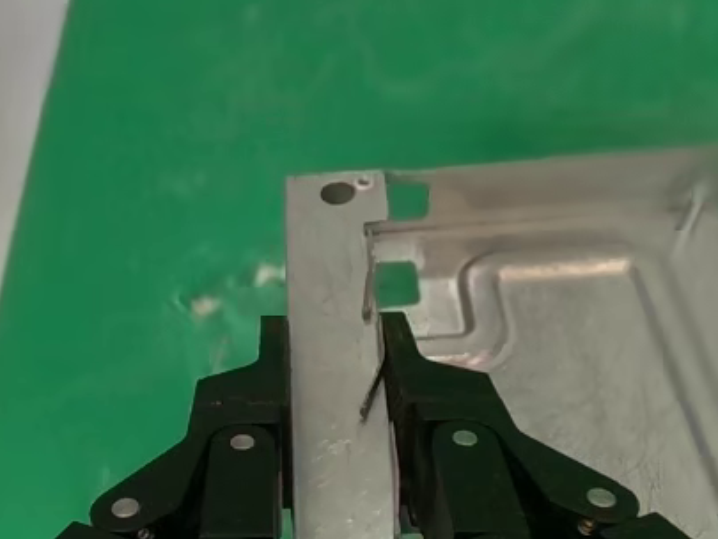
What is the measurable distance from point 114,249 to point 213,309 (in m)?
0.05

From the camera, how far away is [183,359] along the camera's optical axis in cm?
22.0

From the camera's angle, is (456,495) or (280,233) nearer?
(456,495)

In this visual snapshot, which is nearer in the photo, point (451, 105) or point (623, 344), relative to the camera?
point (623, 344)

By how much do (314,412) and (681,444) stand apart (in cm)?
8.2

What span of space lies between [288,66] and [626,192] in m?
0.12

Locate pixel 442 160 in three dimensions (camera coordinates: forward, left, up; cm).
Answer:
(22.5, -2.3, 3.1)

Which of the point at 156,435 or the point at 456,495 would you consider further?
the point at 156,435

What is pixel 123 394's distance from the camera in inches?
8.66

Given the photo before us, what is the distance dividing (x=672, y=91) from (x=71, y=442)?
19.3 centimetres

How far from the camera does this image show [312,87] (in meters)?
0.25

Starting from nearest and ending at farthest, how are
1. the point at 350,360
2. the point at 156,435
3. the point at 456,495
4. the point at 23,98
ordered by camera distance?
the point at 456,495 < the point at 350,360 < the point at 156,435 < the point at 23,98

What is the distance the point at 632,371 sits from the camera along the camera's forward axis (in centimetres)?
18.0

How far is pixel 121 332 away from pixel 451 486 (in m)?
0.15

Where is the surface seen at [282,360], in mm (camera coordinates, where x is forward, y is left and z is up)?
(142, 14, -17)

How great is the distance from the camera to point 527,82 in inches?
9.03

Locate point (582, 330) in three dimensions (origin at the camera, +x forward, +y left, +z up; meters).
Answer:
(0.187, -0.052, -0.015)

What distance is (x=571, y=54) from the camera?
0.23 metres

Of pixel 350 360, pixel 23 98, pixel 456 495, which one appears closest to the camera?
pixel 456 495

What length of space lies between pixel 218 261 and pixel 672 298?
4.87 inches

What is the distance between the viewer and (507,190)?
0.20 metres

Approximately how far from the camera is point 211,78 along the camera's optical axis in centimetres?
26.6

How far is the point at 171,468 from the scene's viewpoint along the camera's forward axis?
11.2 centimetres
